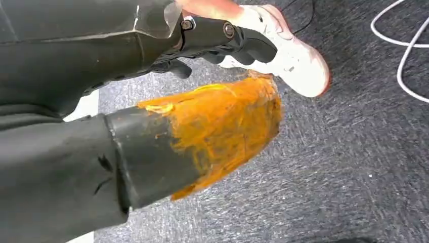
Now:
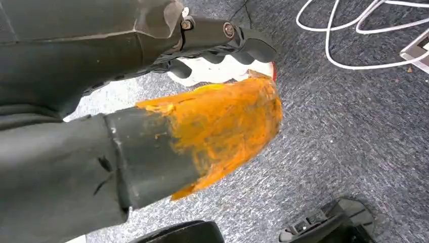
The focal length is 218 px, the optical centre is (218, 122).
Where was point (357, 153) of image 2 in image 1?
[398, 199]
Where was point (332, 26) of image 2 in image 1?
[416, 42]
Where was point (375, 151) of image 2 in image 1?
[422, 203]
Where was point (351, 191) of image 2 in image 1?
[377, 235]
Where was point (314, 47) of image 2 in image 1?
[384, 62]
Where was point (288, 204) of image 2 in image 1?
[299, 224]
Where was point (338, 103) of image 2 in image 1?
[393, 136]
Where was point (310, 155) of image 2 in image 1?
[341, 182]
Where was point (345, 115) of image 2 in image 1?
[397, 152]
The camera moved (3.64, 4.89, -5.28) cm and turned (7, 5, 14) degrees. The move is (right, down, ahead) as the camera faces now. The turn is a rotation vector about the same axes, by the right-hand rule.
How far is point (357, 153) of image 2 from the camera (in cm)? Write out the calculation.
Match in image 1: (398, 199)
Lens distortion: small
Without the rotation = (398, 199) rotated by (-7, -5, -14) degrees = (390, 180)
Disparity in x = 390 - 357 = 33 px
Pixels from centre = 390 - 218 = 172 px
Depth = (focal length * move right - pixels from centre * move ahead) / disparity = (218 * 3.64 - 172 * (-5.28)) / 33 = (793.52 - (-908.16)) / 33 = 1701.68 / 33 = 51.6 cm
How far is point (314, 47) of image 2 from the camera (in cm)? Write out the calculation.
Match in image 1: (384, 62)
Lens distortion: small
Without the rotation = (384, 62) rotated by (-7, -5, -14) degrees = (337, 60)
Disparity in x = 337 - 314 = 23 px
Pixels from centre = 337 - 218 = 119 px
Depth = (focal length * move right - pixels from centre * move ahead) / disparity = (218 * 3.64 - 119 * (-5.28)) / 23 = (793.52 - (-628.32)) / 23 = 1421.84 / 23 = 61.8 cm
